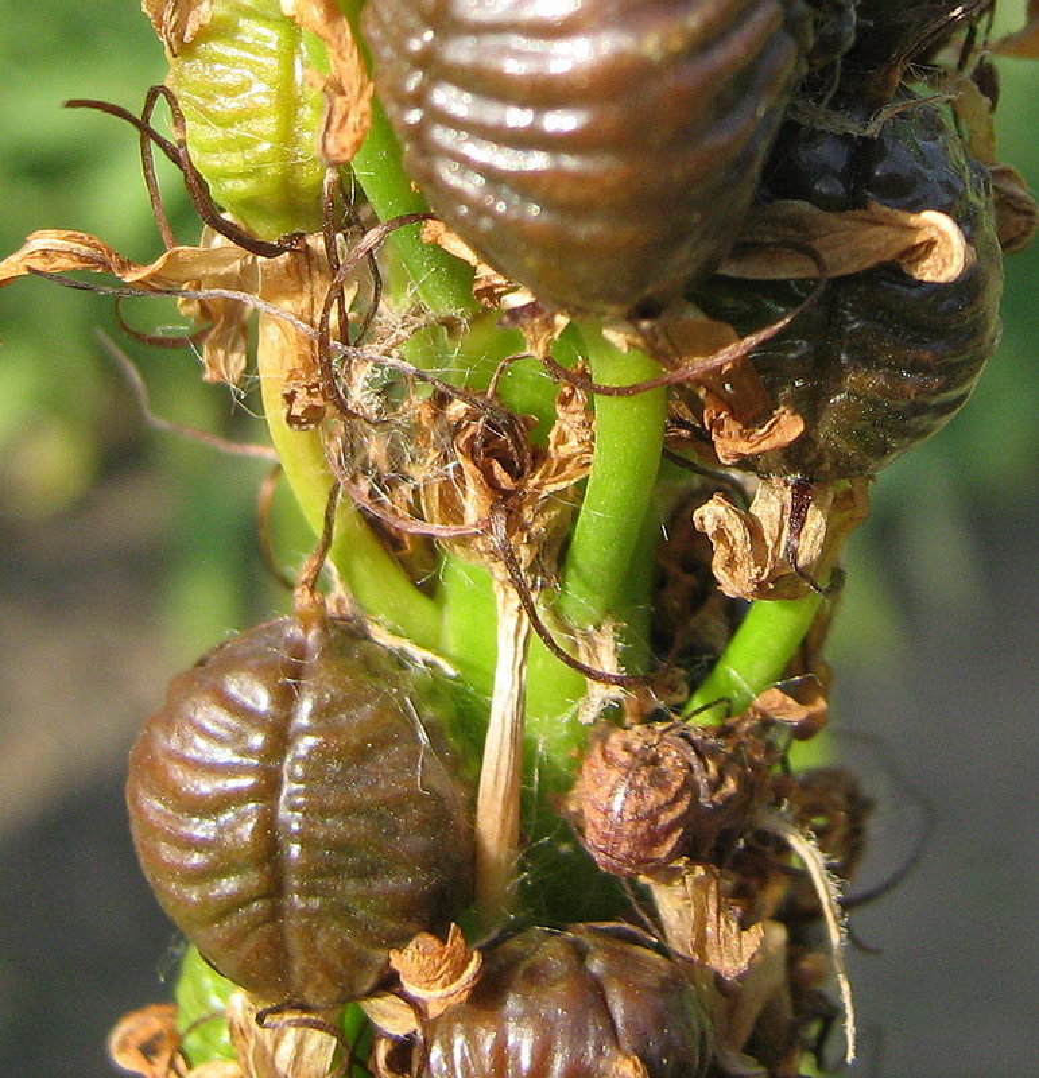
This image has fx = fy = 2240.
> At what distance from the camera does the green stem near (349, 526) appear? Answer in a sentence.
From the viewpoint of this photo, the green stem near (349, 526) is 2.6 in away.
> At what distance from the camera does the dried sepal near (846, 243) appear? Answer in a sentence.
From the viewpoint of this photo, the dried sepal near (846, 243) is 2.1 in away.
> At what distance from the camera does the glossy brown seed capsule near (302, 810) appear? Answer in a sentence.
From the viewpoint of this photo, the glossy brown seed capsule near (302, 810) is 2.4 in away.
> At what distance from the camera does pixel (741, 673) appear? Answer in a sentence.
From the viewpoint of this photo, pixel (741, 673) is 2.6 in away.
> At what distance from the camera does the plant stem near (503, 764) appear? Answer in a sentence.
From the viewpoint of this photo, the plant stem near (503, 764) is 2.5 in away.
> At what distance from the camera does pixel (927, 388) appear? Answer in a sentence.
From the viewpoint of this photo, pixel (927, 388) is 2.3 in away.
